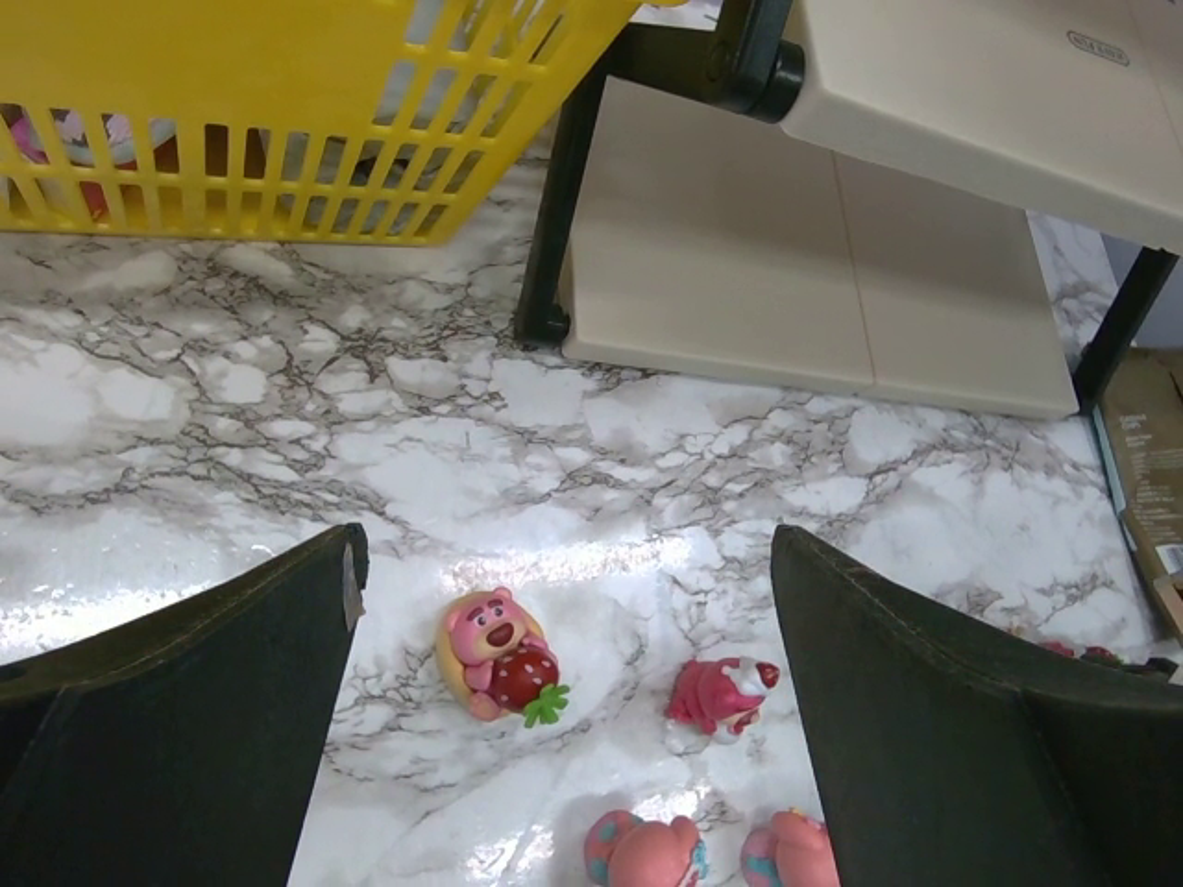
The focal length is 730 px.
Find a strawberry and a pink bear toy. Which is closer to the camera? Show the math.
Strawberry: pixel (527, 688), depth ≈ 32.3 cm
Pink bear toy: pixel (716, 693), depth ≈ 36.9 cm
Comparison: 32.3 < 36.9
Answer: strawberry
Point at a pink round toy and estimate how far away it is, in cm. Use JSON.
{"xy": [631, 850], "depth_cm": 33.3}
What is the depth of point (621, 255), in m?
0.443
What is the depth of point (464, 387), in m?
0.407
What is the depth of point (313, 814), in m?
0.321
